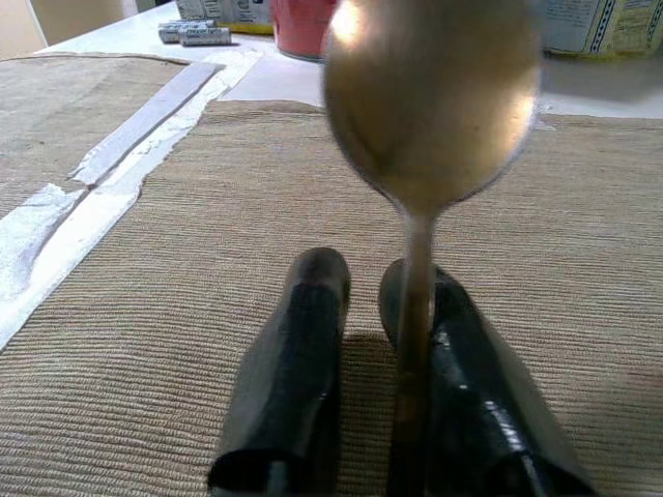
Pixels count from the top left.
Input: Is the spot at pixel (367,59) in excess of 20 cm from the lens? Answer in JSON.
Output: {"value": false}
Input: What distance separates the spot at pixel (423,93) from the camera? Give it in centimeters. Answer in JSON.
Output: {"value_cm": 8.5}
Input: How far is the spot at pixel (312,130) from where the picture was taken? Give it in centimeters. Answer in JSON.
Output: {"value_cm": 20.8}
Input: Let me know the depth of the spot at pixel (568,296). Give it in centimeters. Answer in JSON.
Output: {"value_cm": 11.5}
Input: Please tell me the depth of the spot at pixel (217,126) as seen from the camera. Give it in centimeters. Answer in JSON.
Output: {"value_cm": 21.5}
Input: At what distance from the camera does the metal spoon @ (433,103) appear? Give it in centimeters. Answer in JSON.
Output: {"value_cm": 8.5}
